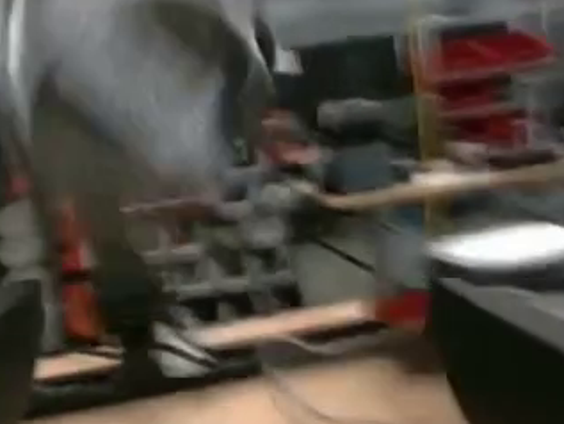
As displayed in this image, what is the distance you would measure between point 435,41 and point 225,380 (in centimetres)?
484.6

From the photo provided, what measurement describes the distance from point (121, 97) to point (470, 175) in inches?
95.60

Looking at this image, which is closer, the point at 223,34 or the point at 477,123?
the point at 223,34

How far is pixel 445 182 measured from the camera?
243.5cm

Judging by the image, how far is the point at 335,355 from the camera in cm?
71.2

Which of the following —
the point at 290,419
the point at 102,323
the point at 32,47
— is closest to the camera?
the point at 32,47

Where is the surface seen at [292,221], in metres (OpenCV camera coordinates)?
(0.033, 0.040, 2.413)

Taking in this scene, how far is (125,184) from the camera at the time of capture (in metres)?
0.256

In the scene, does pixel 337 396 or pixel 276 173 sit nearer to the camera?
pixel 337 396

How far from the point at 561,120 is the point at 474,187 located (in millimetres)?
1529

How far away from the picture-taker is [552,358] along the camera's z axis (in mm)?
83

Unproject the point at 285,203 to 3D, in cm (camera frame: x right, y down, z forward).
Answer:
(0.4, -3.2, 234.5)

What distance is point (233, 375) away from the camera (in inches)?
26.51

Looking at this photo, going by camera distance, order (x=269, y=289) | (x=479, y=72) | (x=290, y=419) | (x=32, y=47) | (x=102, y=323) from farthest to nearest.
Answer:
1. (x=479, y=72)
2. (x=269, y=289)
3. (x=102, y=323)
4. (x=290, y=419)
5. (x=32, y=47)

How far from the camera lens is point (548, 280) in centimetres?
192.0

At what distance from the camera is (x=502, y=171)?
8.226 feet

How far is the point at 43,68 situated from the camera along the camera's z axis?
0.243 m

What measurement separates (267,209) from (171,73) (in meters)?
2.088

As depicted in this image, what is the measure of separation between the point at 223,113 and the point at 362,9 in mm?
5021

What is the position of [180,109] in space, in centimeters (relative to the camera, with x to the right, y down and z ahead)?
(-4.4, -4.4, 24.5)

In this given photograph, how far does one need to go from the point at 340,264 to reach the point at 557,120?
151.6 centimetres

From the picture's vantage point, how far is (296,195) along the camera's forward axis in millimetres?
2380

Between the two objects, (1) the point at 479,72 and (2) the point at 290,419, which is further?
(1) the point at 479,72
